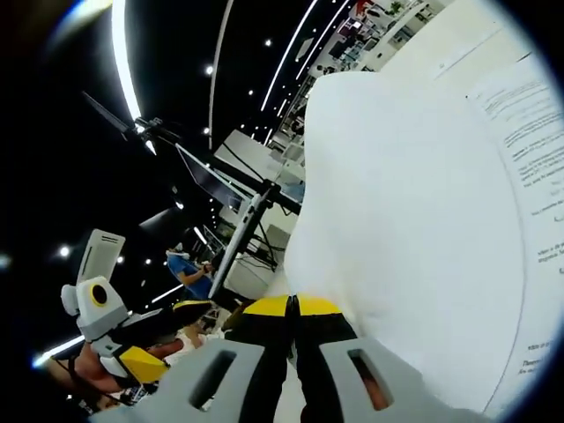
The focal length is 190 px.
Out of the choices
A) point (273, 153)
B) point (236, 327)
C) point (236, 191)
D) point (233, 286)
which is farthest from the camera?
point (273, 153)

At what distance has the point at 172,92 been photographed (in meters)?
2.028

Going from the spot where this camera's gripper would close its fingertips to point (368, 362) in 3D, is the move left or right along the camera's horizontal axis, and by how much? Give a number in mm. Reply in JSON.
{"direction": "right", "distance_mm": 23}

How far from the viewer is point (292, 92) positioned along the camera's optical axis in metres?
4.791

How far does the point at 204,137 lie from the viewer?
3678 millimetres

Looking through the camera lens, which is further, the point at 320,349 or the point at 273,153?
the point at 273,153

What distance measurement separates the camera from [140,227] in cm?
111.8

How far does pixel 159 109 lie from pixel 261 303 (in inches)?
130.69

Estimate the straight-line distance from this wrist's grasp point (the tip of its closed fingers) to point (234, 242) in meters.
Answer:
0.302

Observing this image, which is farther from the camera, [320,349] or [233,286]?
[233,286]

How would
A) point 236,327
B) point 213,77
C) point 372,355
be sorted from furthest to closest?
1. point 213,77
2. point 236,327
3. point 372,355

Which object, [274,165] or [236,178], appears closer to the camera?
[236,178]

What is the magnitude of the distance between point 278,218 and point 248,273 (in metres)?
0.654

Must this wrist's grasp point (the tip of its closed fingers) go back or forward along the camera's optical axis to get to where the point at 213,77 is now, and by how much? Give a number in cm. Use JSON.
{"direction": "forward", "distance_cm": 212.8}

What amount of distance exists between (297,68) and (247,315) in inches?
248.16

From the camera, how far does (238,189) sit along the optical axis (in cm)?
39.5

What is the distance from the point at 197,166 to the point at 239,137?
4.680 meters

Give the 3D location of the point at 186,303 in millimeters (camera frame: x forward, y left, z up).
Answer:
(169, 114, -98)

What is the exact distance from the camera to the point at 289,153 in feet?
10.493

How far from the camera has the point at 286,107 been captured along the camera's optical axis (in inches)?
195.84

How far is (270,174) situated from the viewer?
4.301 metres

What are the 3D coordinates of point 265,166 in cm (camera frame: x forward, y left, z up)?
(434.9, 55.5, 119.5)

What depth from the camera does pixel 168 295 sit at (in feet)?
14.661

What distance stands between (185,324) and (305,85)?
6.182 metres

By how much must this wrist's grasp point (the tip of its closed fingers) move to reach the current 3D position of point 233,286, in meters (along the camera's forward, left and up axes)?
(1.471, 0.523, -0.600)

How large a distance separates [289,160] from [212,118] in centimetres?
204.8

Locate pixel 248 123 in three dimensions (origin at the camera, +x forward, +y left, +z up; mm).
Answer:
(4870, 1158, 2675)
